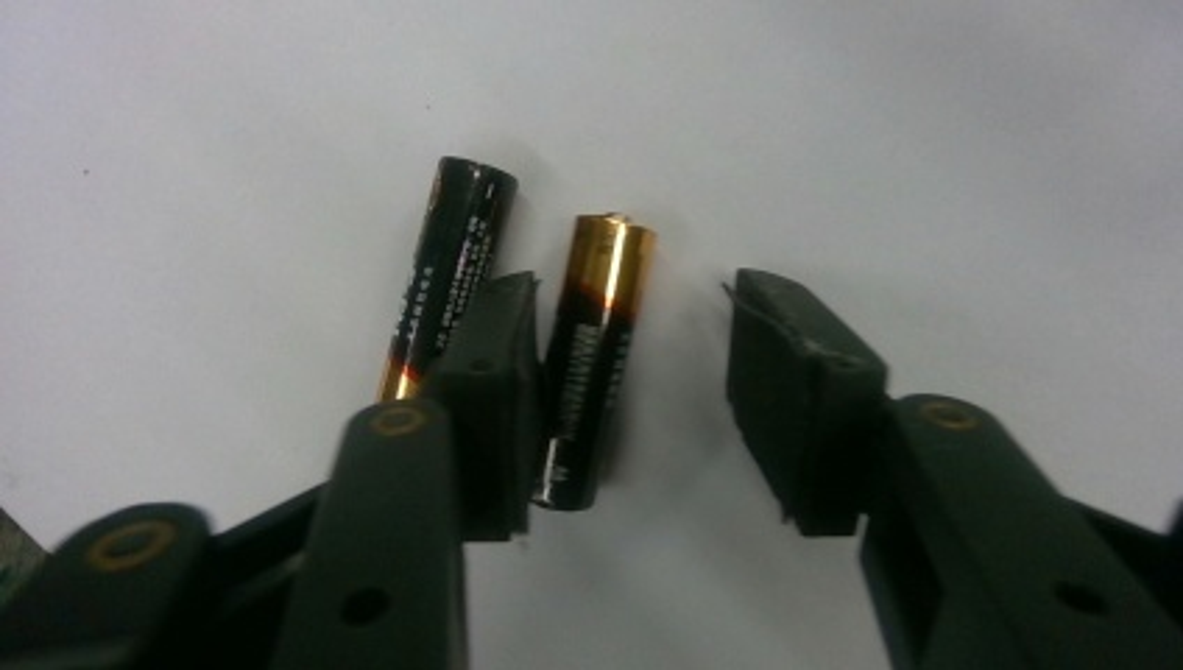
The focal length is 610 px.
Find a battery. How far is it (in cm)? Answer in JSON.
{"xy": [609, 258], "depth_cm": 10.1}
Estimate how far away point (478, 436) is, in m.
0.072
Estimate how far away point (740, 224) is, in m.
0.108
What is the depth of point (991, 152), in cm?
10.2
